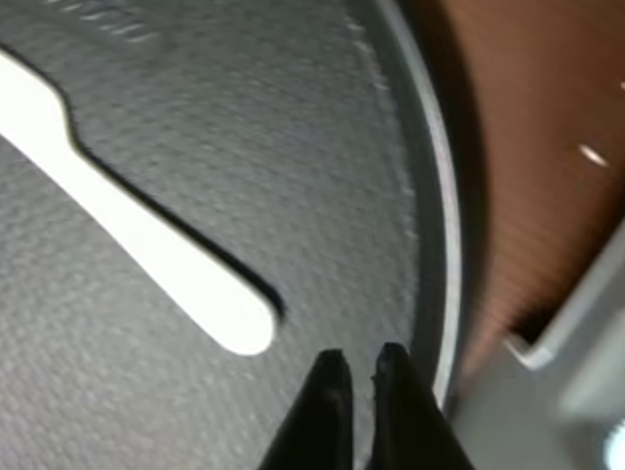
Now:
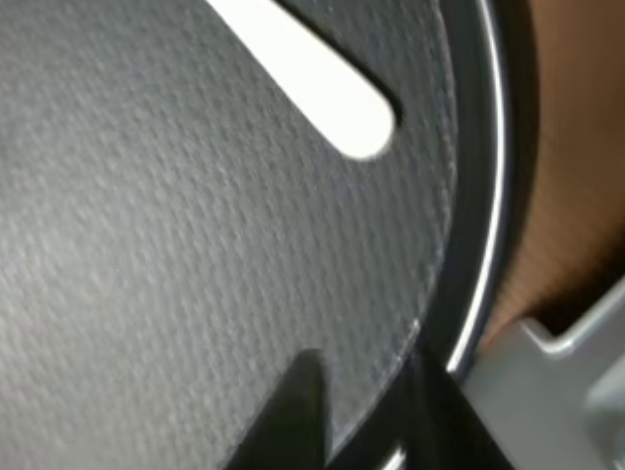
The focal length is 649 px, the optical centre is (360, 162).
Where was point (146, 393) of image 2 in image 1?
[155, 463]
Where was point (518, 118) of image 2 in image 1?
[462, 138]
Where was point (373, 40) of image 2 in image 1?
[308, 89]
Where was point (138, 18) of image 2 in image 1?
[85, 108]
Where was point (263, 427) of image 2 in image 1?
on the gripper
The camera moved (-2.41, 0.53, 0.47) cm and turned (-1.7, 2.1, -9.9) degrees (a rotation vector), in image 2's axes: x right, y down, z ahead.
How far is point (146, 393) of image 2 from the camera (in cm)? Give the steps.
Same point in image 1: (155, 463)
Lens distortion: small
Without the rotation = (155, 463) rotated by (1.7, -2.1, 9.9) degrees = (84, 402)
Parallax in x = 84 - 146 = -62 px
Pixels from centre = 84 - 360 = -276 px
Depth = (focal length * move right - pixels from centre * move ahead) / parallax = (649 * (-2.41) - (-276) * 0.47) / (-62) = (-1564.09 - (-129.72)) / (-62) = -1434.37 / (-62) = 23.1 cm
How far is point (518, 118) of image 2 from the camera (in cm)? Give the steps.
Same point in image 1: (462, 138)
Lens distortion: small
Without the rotation = (462, 138) rotated by (1.7, -2.1, 9.9) degrees = (442, 135)
Parallax in x = 442 - 518 = -76 px
Pixels from centre = 442 - 360 = 82 px
Depth = (focal length * move right - pixels from centre * move ahead) / parallax = (649 * (-2.41) - 82 * 0.47) / (-76) = (-1564.09 - 38.54) / (-76) = -1602.63 / (-76) = 21.1 cm
